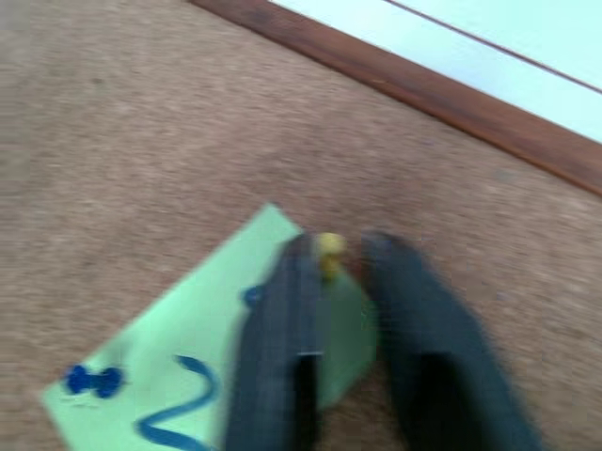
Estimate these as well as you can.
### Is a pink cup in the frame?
No.

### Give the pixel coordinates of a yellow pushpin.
column 327, row 249

